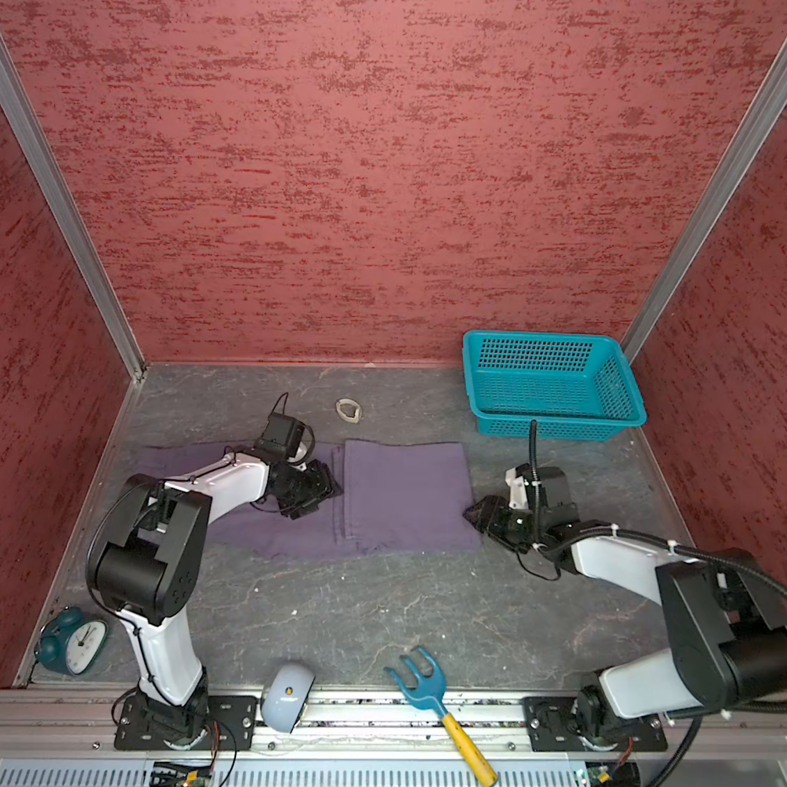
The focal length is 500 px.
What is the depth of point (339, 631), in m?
0.845
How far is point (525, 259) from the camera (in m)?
1.038
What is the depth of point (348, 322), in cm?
117.1
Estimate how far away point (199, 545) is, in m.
0.530
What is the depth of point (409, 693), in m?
0.766
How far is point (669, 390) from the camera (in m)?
1.095
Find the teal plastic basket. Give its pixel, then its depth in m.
(582, 387), 1.229 m
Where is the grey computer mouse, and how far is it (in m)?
(287, 691), 0.696 m
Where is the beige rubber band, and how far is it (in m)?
(357, 417), 1.114 m
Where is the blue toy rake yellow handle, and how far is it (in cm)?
(429, 691), 76.7 cm
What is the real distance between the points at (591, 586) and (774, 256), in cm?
62.7
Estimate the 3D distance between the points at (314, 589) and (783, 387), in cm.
83.0
